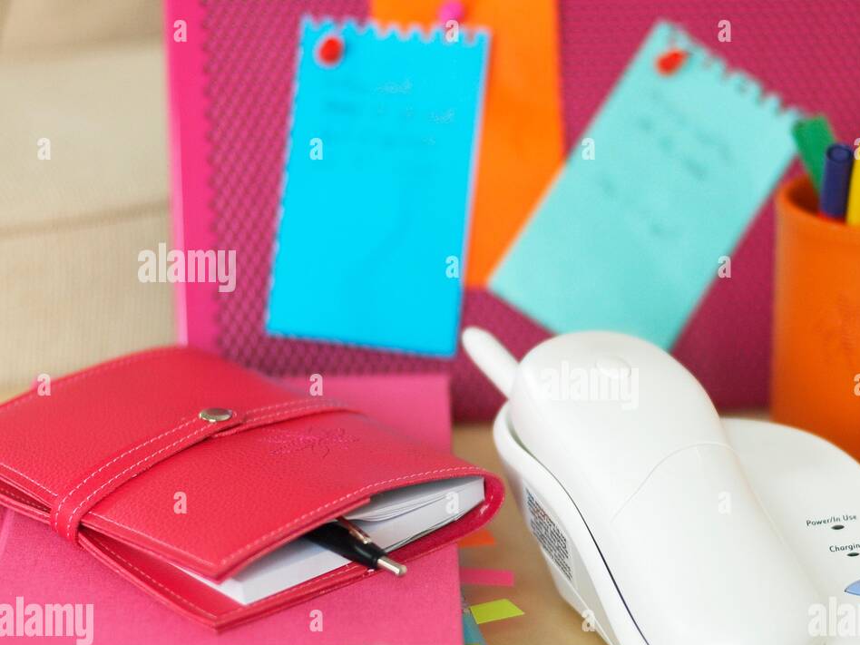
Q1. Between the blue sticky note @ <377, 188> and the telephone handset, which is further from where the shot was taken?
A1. the blue sticky note

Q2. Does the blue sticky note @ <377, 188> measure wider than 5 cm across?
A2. yes

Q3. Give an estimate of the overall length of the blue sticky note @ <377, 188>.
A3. 13.0 cm

